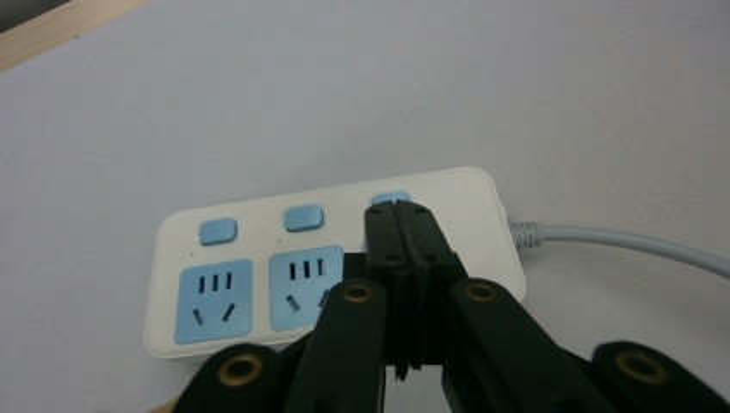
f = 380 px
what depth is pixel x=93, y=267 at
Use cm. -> 21.3 cm
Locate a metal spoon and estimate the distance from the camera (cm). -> No metal spoon in view
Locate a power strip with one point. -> x=259, y=258
